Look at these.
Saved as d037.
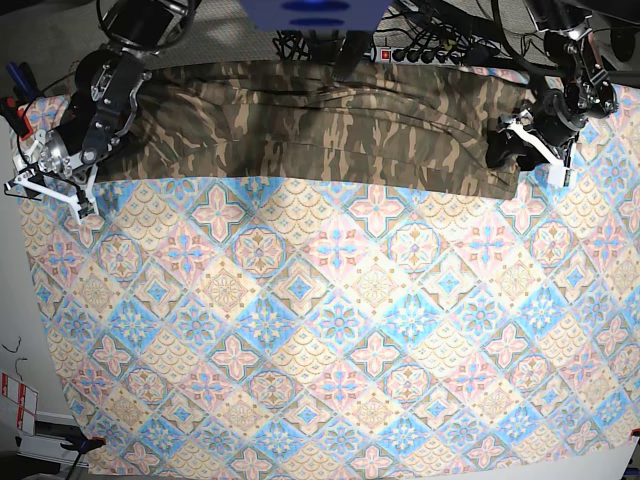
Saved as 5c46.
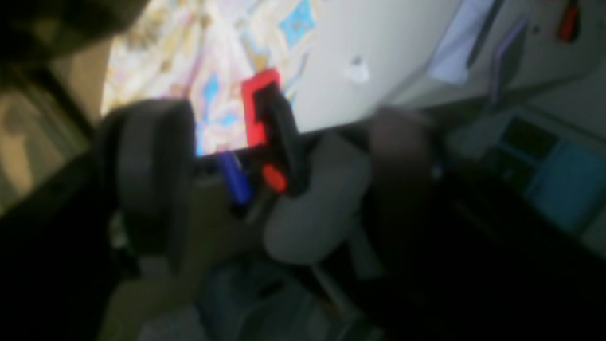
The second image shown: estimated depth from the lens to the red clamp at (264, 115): 28 cm
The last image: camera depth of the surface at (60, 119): 19 cm
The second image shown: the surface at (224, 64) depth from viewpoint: 25 cm
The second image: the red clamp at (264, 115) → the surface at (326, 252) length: 104 cm
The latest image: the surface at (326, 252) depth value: 129 cm
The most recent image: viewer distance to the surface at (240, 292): 159 cm
